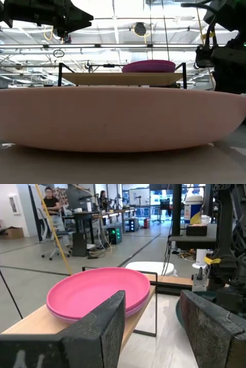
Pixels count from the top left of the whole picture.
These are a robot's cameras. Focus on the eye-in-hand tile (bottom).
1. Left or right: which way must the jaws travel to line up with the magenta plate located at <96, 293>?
left
